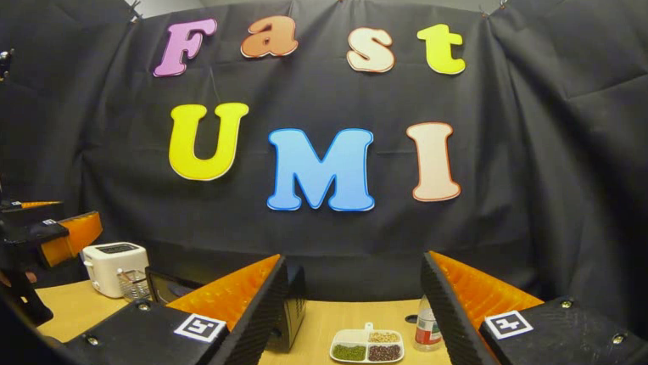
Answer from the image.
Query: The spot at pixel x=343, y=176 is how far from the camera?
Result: 0.839 m.
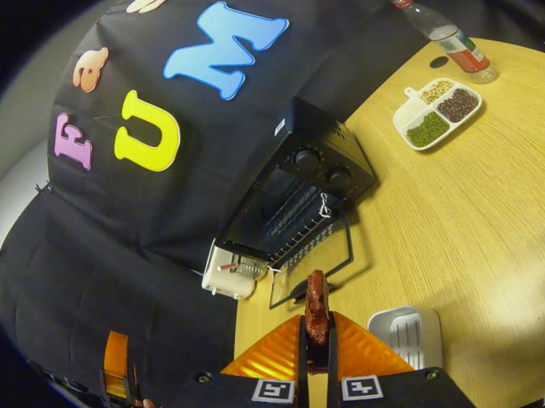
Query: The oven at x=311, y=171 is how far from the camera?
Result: 0.351 m.
